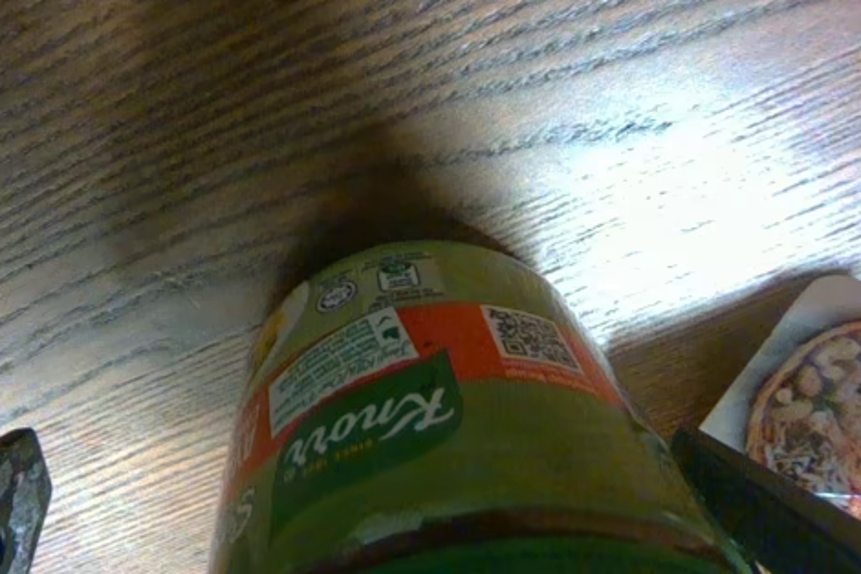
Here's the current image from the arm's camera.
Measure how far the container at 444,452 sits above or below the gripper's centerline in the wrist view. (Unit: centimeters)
The tool-frame vertical offset from the gripper line to the container at 444,452 comes out to 2.3 cm up.

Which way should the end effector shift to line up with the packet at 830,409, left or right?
The packet at 830,409 lies to the gripper's right.

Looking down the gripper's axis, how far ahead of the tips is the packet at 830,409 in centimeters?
Looking down the gripper's axis, the fingertips are behind the packet at 830,409 by 1.4 cm.

